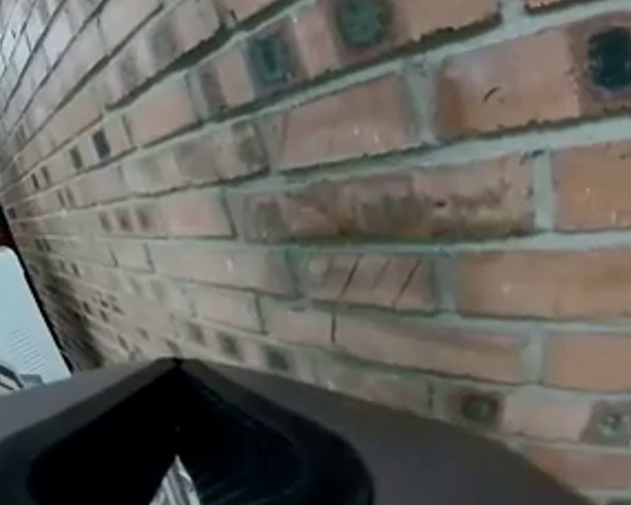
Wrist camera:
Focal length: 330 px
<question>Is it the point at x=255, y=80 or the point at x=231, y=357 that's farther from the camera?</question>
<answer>point at x=231, y=357</answer>
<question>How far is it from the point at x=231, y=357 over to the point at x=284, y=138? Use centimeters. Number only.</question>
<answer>30.3</answer>
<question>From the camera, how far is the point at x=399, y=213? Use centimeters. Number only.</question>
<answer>24.3</answer>
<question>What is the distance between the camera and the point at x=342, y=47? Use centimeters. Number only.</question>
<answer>20.3</answer>
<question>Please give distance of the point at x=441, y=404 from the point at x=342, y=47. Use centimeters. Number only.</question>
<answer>28.9</answer>
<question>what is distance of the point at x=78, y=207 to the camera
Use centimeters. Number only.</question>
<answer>50.6</answer>
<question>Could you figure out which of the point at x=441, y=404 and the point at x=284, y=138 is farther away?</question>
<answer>point at x=441, y=404</answer>
